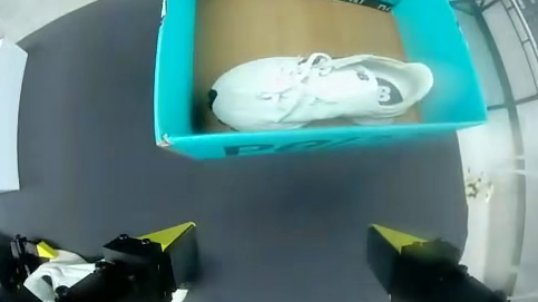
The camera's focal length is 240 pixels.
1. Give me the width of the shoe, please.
0.078 m
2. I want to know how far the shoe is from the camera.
0.252 m
